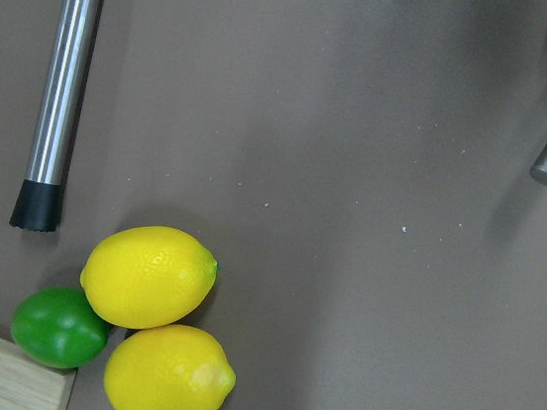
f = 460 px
Is point <20, 223> out past 6 inches from the camera? Answer yes or no.
Answer:
yes
how far apart point <20, 223> and point <209, 275>
[inches]
Answer:
5.7 inches
How long would a straight line from point <243, 320> to point <93, 77> be, in inches?
Answer:
8.5 inches
